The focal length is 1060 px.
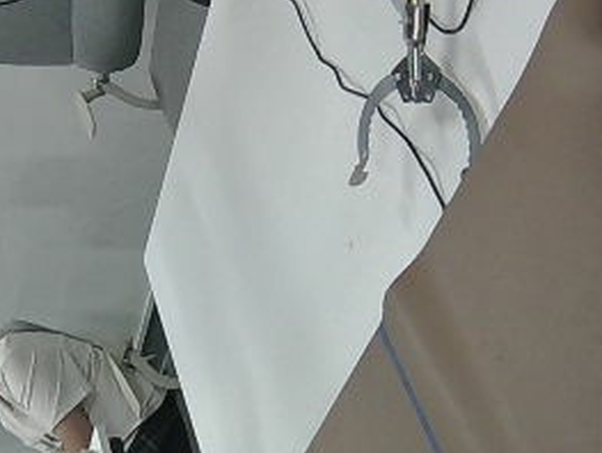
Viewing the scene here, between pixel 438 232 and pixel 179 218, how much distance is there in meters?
0.927

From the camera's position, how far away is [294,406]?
1.311 m

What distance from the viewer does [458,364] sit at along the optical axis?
778 millimetres

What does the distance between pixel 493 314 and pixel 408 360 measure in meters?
0.125

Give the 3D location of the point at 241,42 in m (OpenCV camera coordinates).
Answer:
(-0.078, -0.239, 1.384)

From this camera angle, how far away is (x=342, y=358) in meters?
1.183

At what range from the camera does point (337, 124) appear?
1.153 metres

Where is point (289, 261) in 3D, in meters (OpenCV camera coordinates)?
(-0.014, 0.044, 1.294)

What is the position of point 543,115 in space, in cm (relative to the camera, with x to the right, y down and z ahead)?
(15.0, -6.9, 67.1)

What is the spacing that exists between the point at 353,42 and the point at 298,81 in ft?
0.472

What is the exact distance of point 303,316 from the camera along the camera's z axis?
1271 millimetres

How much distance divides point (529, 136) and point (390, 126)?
37.2 cm

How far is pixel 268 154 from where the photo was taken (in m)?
1.327

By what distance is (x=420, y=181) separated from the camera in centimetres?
101.0

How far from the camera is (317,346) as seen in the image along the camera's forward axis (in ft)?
4.080

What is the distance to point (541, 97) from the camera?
0.672 metres
